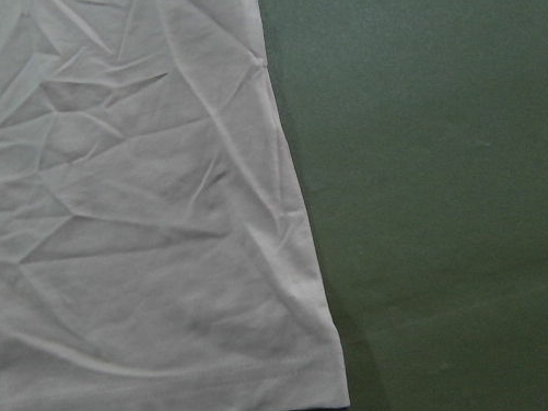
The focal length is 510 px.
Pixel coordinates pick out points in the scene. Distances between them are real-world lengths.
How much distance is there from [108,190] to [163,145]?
3.1cm

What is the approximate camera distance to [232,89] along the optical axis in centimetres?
22.7

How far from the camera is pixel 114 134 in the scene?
22.9 centimetres

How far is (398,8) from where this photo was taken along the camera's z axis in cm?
22.7

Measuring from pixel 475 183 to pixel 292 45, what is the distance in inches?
3.95

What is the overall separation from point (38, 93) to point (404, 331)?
0.640 feet

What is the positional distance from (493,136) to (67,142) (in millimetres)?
188

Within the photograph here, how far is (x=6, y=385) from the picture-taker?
0.213 metres

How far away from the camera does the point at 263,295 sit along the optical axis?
0.208m

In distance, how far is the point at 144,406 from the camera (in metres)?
0.206

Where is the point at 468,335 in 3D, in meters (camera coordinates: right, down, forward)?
(0.075, 0.050, 0.199)

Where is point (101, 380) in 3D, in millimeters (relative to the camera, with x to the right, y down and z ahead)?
(-71, 72, 210)

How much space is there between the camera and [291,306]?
8.06 inches

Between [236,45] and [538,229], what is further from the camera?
[236,45]

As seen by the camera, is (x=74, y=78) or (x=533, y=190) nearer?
(x=533, y=190)

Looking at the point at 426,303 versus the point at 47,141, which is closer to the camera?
the point at 426,303

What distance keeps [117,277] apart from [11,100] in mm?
101

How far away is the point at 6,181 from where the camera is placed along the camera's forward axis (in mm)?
230

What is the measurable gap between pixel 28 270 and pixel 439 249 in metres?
0.175

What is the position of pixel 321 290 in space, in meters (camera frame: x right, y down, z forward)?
(0.019, 0.034, 0.206)

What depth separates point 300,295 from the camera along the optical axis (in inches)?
8.09
